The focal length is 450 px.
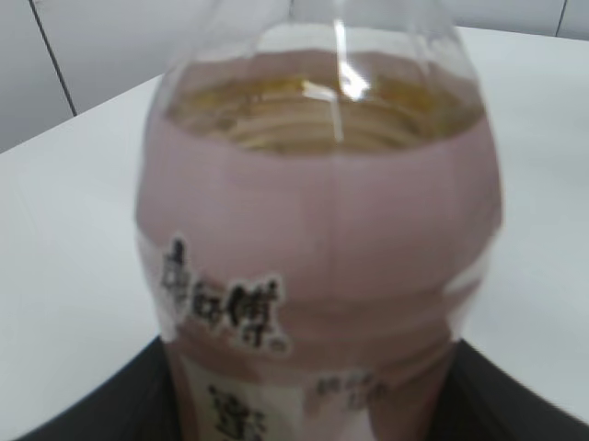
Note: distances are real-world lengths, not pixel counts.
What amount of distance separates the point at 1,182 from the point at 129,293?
7.62 inches

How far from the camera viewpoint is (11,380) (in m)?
0.22

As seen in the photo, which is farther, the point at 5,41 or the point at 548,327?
the point at 5,41

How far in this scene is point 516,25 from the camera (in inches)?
23.46

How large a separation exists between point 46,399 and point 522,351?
0.23 m

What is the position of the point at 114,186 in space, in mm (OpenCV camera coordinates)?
(-141, -14, 357)

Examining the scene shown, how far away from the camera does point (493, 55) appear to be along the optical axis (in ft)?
1.69

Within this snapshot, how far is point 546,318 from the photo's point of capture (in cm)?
23.4

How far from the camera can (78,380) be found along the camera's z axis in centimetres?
22.1

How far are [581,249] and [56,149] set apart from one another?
0.42m

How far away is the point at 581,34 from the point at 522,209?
0.39 meters

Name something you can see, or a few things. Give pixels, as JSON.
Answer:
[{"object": "bottle", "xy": [317, 248]}]

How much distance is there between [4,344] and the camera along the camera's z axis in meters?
0.24

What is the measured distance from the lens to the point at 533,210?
0.30 metres

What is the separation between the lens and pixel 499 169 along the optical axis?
0.34m

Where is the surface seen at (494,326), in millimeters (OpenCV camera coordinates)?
(102, 62, 232)

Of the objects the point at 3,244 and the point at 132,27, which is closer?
the point at 3,244

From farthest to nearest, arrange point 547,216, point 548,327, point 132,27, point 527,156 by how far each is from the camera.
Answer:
point 132,27 → point 527,156 → point 547,216 → point 548,327
